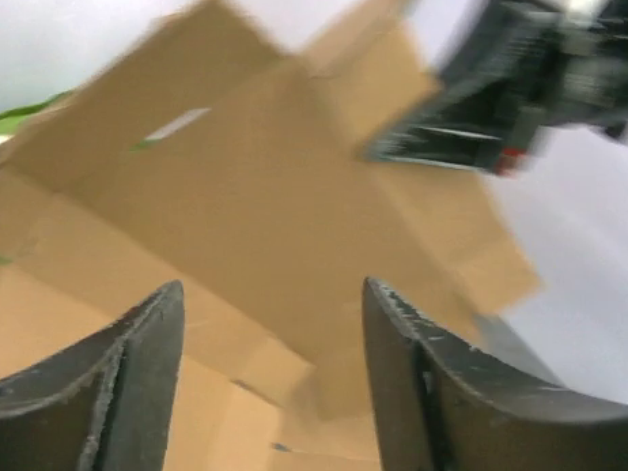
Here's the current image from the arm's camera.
more distant of pixel <223, 117> / pixel <343, 241>	pixel <343, 241>
farther one between pixel <457, 410> and pixel <34, 17>	pixel <34, 17>
pixel <468, 89> z distance from camera	315 millimetres
further back: pixel <472, 179> or pixel <378, 388>	pixel <472, 179>
direct distance pixel <223, 117>–pixel <34, 17>	434 millimetres
